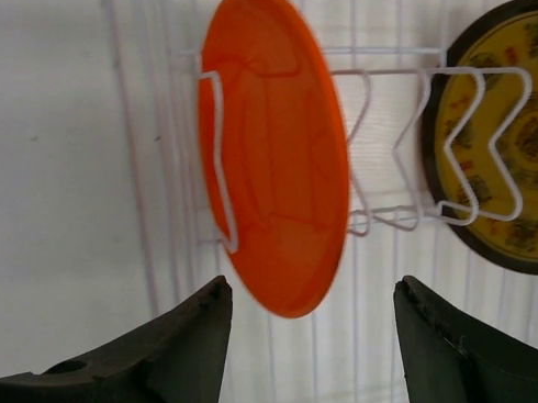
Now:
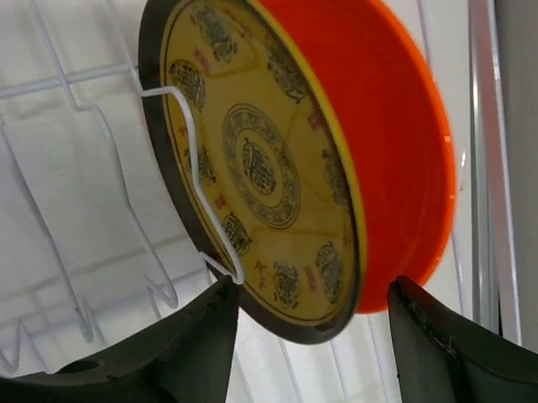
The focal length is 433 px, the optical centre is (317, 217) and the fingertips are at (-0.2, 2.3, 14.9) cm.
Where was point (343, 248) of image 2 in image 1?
out of view
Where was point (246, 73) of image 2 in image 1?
out of view
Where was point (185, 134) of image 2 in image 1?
[457, 107]
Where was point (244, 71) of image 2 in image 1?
out of view
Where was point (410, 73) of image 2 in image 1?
out of view
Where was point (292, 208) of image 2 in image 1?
out of view
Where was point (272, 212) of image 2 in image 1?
[534, 175]
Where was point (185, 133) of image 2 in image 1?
[458, 107]
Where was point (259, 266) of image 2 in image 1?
[492, 219]
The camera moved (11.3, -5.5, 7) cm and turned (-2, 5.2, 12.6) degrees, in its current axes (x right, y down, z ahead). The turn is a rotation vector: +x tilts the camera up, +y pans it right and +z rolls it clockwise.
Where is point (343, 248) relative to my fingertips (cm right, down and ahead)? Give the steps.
Same point in image 1: out of view, so can't triangulate
Depth: about 15.2 cm
Right of the camera = (x - centre x) * depth / focal length = (343 - 317) * 15.2 / 433 = 0.9 cm
Down from the camera = (y - centre y) * depth / focal length = (248 - 217) * 15.2 / 433 = 1.1 cm
From the fingertips = (right, down, depth) - fingertips = (0.9, 1.1, 15.2) - (-0.2, 2.3, 14.9) = (1.1, -1.2, 0.3) cm
If I closed now, would that point be between the fingertips? maybe
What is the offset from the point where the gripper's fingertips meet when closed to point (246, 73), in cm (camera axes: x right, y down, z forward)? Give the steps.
Same point in image 1: out of view, so can't triangulate
Depth: about 16.0 cm
Right of the camera = (x - centre x) * depth / focal length = (246 - 317) * 16.0 / 433 = -2.6 cm
Down from the camera = (y - centre y) * depth / focal length = (73 - 217) * 16.0 / 433 = -5.3 cm
From the fingertips = (right, down, depth) - fingertips = (-2.6, -5.3, 16.0) - (-0.2, 2.3, 14.9) = (-2.4, -7.6, 1.1) cm
If I closed now, would that point be between the fingertips? no
